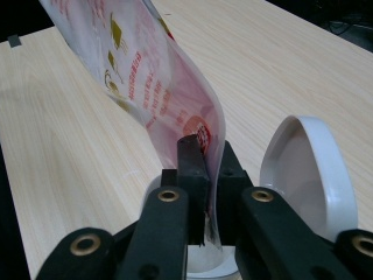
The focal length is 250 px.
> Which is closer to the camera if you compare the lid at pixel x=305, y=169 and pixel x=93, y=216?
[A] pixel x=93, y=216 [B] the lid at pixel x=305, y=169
[B]
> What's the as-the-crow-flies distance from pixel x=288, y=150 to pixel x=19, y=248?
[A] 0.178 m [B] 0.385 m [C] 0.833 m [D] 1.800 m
[B]
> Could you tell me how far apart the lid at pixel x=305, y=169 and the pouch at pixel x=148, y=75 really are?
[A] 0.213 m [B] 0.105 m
[B]
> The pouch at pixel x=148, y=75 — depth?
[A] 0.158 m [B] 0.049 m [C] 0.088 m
[A]
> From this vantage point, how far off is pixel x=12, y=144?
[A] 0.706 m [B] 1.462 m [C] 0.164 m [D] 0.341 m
[D]
